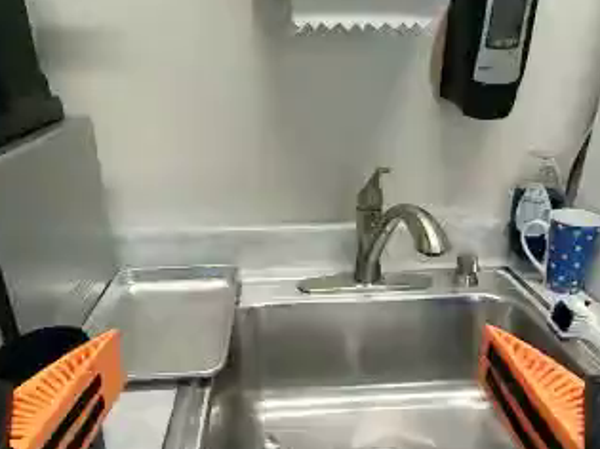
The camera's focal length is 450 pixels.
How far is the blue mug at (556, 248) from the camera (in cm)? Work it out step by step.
True size ~ 14.4 cm
Opposite edges: (548, 284), (567, 208)
Size in the image = sqrt((567 - 548)**2 + (284 - 208)**2) = 78 px
Depth = focal length * true size / size in the image = 450 * 14.4 / 78 = 83.1 cm
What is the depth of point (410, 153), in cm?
89.6
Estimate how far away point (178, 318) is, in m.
0.774
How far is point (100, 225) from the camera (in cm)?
79.9
